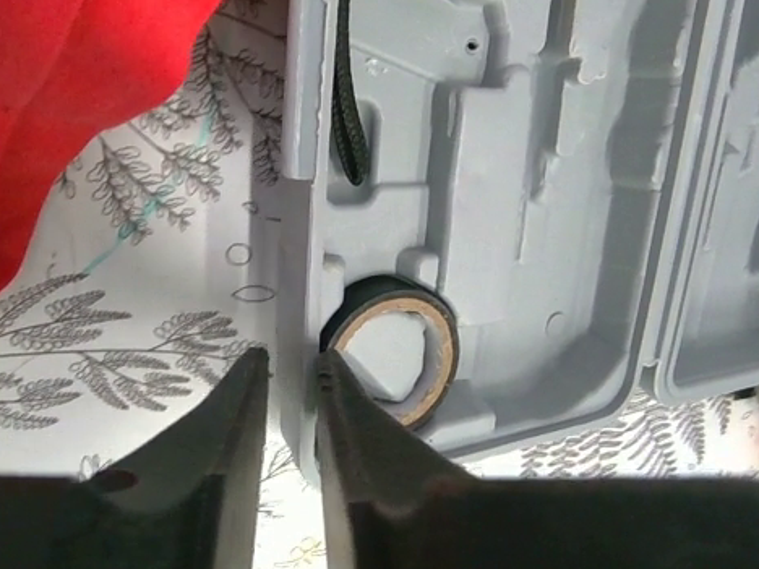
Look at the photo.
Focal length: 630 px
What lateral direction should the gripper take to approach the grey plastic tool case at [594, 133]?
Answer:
Right
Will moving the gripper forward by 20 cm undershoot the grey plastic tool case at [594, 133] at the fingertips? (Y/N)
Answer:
N
